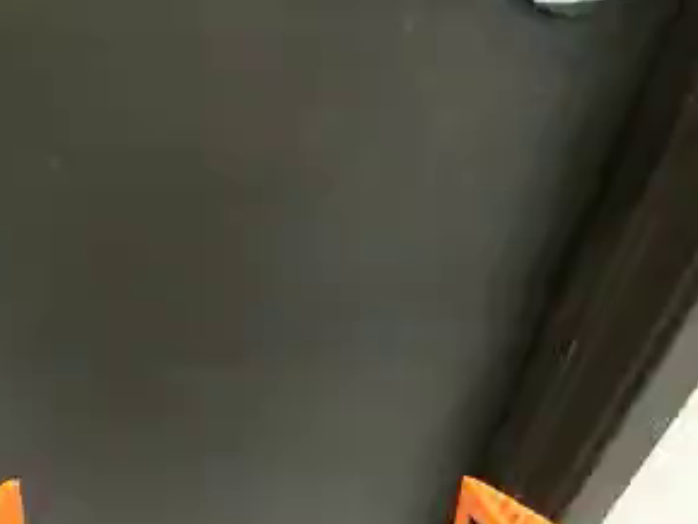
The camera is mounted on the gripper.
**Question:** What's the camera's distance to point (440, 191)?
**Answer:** Somewhere near 0.391 metres.

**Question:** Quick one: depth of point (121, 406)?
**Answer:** Somewhere near 0.414 metres.

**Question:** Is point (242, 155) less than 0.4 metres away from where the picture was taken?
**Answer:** yes

